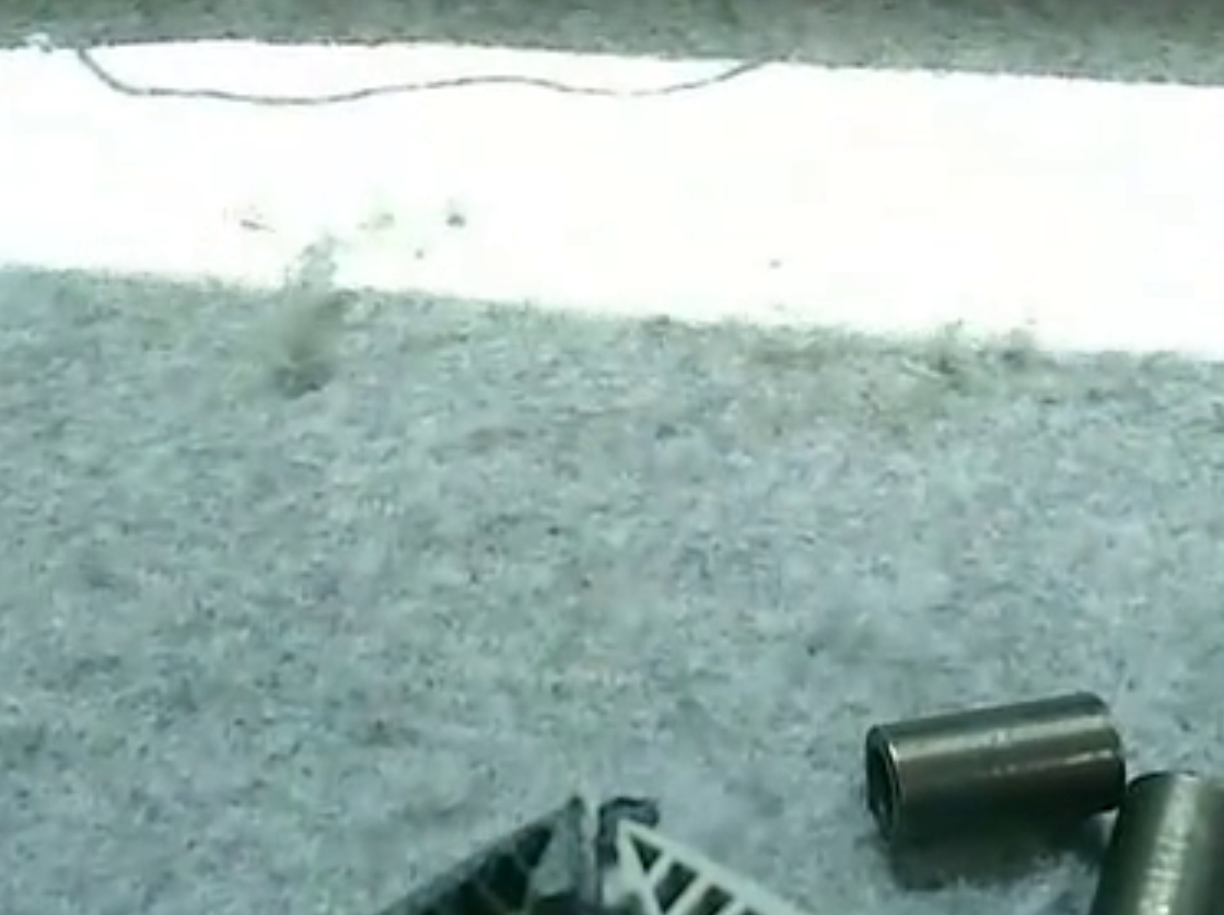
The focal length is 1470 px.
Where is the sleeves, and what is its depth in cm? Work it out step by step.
Location: (992, 765)
Edge pixels: (866, 790), (1122, 748)
Apparent span = sqrt((1122 - 866)^2 + (790 - 748)^2) = 259 px
Physical span: about 3.7 cm
Depth = focal length * physical span / apparent span = 1470 * 3.7 / 259 = 21.0 cm
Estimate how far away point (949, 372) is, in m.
0.279
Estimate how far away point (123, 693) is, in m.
0.231
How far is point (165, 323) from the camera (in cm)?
28.0
